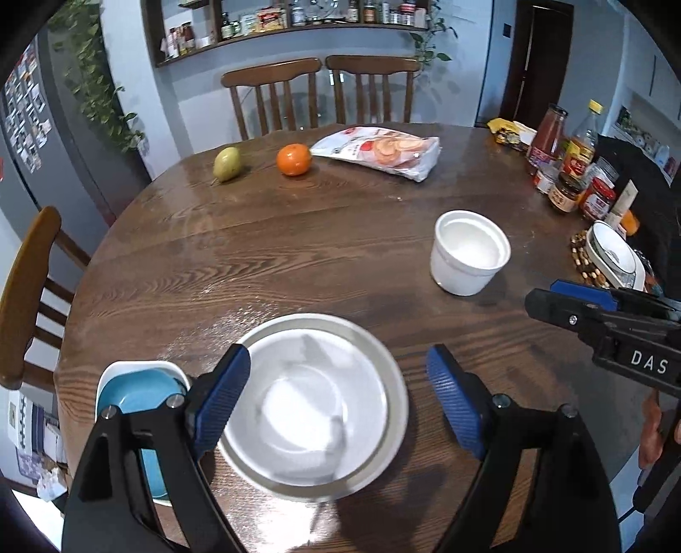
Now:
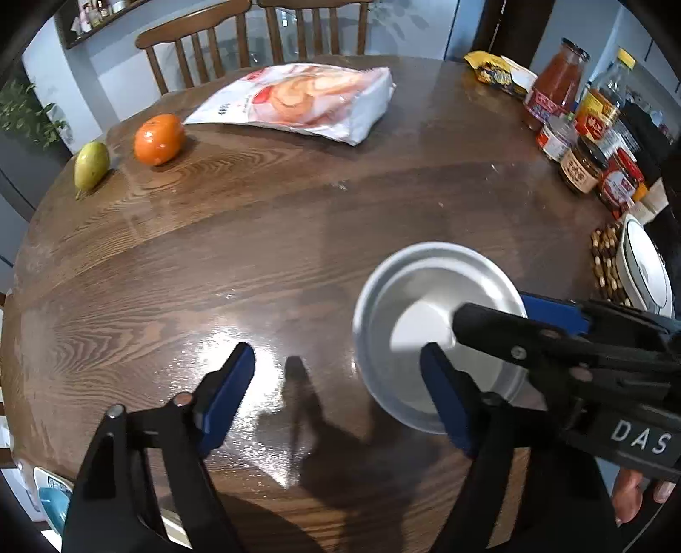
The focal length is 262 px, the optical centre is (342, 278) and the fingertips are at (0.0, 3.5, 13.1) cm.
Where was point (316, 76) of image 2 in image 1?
[398, 139]
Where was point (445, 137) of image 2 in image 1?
[473, 180]
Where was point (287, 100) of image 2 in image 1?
[383, 151]
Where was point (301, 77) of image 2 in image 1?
[388, 138]
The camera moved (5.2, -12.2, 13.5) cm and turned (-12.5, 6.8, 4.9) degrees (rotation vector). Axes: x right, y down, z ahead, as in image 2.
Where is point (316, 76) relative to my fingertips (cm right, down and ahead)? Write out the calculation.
In image 1: (398, 139)
Lens distortion: too large to triangulate
Depth ≈ 19.5 cm
Right of the camera ≈ -2.4 cm
Down from the camera ≈ -19.4 cm
From the fingertips = (right, down, depth) - fingertips = (-2.4, -19.4, 19.5) - (0.0, 3.5, 13.1) = (-2.4, -22.9, 6.4) cm
Between the fingers? no
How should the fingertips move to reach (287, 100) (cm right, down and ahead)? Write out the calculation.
In image 1: (383, 151)
Lens distortion: too large to triangulate
Depth ≈ 19.0 cm
Right of the camera ≈ -4.9 cm
Down from the camera ≈ -15.9 cm
From the fingertips = (right, down, depth) - fingertips = (-4.9, -15.9, 19.0) - (0.0, 3.5, 13.1) = (-4.9, -19.4, 5.9) cm
Between the fingers? no
